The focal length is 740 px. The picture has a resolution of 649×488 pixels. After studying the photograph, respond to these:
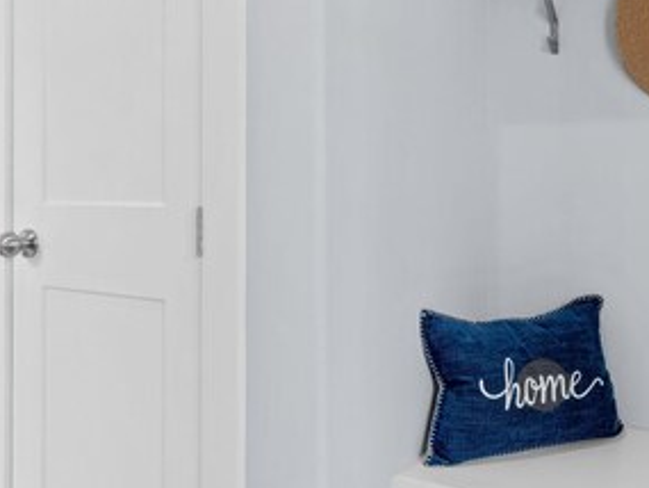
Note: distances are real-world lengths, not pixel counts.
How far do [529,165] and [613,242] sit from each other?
0.26 meters

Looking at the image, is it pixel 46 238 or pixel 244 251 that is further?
pixel 46 238

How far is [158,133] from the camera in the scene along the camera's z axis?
1.36 m

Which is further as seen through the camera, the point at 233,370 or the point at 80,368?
the point at 80,368

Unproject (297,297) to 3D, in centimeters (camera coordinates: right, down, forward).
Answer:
(-5, 8, 121)

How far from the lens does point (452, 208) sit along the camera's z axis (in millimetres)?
1587

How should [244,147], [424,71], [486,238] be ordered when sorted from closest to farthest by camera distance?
[244,147]
[424,71]
[486,238]

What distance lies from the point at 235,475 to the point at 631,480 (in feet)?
2.34

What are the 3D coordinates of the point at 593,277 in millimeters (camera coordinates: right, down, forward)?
(612, 71, 1714)

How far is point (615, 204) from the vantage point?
5.50 feet

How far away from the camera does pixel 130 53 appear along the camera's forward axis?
1.39m

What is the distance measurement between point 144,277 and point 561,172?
3.23 feet

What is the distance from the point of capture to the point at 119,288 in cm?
143

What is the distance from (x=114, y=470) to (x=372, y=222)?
0.71m

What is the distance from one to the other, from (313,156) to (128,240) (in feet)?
1.47

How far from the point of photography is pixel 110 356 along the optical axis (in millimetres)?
1464

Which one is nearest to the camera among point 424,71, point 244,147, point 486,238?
point 244,147

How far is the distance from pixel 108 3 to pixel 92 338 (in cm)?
67

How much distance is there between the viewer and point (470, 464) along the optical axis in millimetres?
1448

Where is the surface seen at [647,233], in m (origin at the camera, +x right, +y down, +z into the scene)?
(0.71, -0.03, 1.64)

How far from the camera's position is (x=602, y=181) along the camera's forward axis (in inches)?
66.6

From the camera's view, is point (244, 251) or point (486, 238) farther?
point (486, 238)

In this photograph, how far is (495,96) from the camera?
179 centimetres
